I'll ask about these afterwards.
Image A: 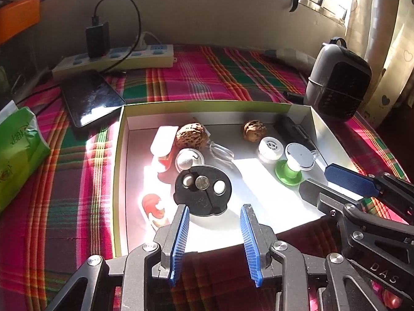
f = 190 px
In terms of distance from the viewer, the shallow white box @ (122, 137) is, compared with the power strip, closer.
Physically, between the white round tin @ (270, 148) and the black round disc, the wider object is the black round disc.
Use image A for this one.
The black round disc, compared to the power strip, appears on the right side in the image.
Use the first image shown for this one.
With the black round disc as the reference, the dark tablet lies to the left in the picture.
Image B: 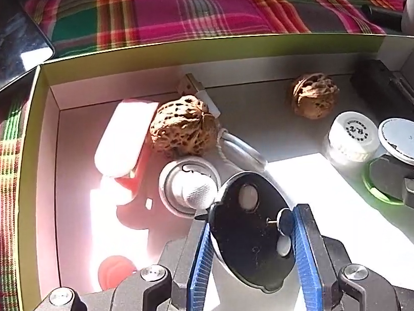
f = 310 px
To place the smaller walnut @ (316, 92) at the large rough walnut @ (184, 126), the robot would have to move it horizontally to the left in the image.
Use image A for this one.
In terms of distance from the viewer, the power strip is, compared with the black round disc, farther.
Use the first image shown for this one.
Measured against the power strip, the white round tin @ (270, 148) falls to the right in the image.
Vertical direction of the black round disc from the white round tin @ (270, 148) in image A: down
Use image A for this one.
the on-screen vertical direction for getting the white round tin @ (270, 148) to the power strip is up
